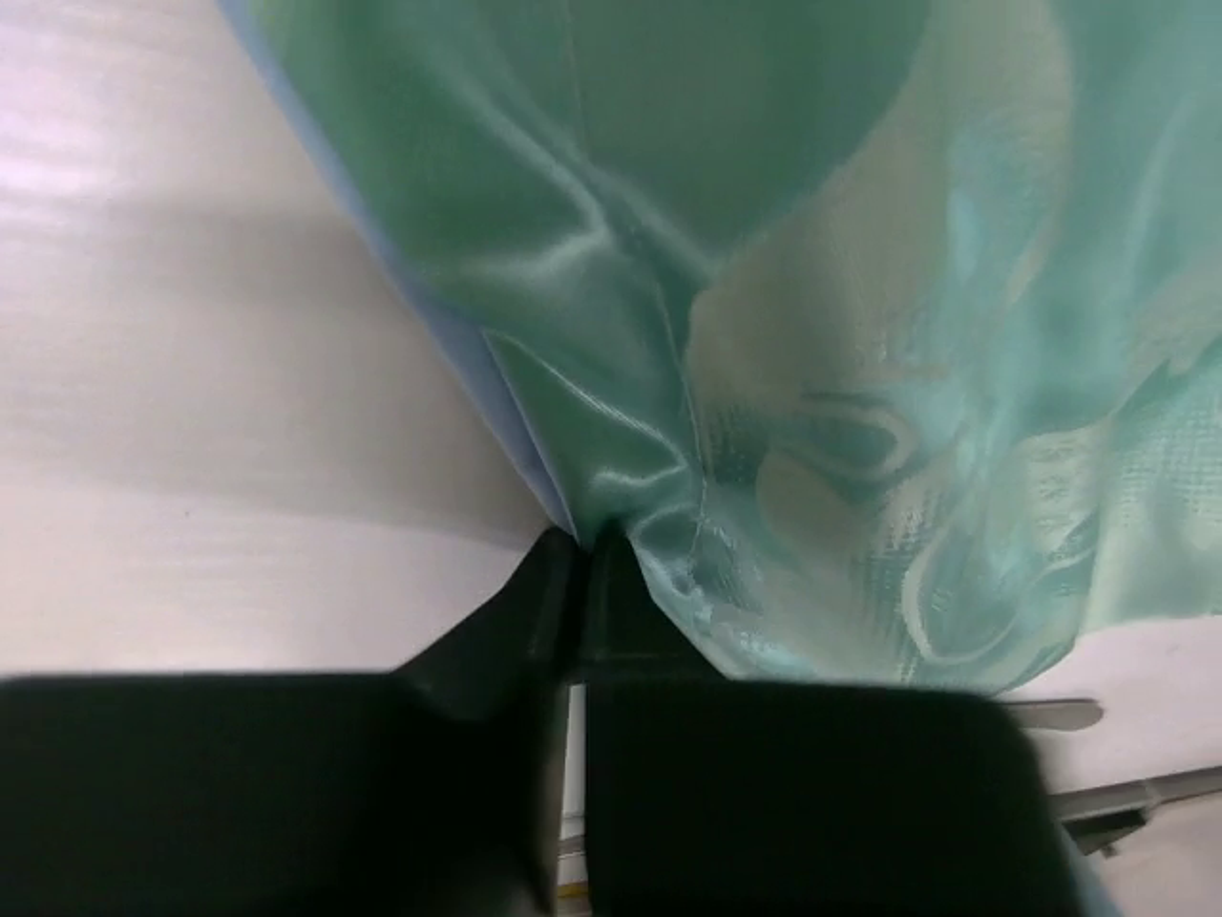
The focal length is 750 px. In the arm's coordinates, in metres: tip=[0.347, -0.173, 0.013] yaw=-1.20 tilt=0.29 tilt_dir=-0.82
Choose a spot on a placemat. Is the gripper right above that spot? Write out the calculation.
Placemat: pixel (860, 287)
Where the gripper would land: (580, 549)
Gap right in the picture ≈ 0.048 m
Gap up in the picture ≈ 0.053 m
Picture right, in the arm's axes = (cos(yaw), sin(yaw)) = (cos(-1.20), sin(-1.20)) = (0.362, -0.932)
Picture up, in the arm's axes = (-sin(yaw), cos(yaw)) = (0.932, 0.362)
Move = gap right * picture right + gap up * picture up = 0.048 * (0.362, -0.932) + 0.053 * (0.932, 0.362) = (0.067, -0.026) m
New position = tip + move = (0.347, -0.173) + (0.067, -0.026) = (0.414, -0.199) m
Distance to move = sqrt(0.067^2 + (-0.026)^2) = 0.072 m
Lined up (within 0.02 m)? 0.072 >= 0.02, so no
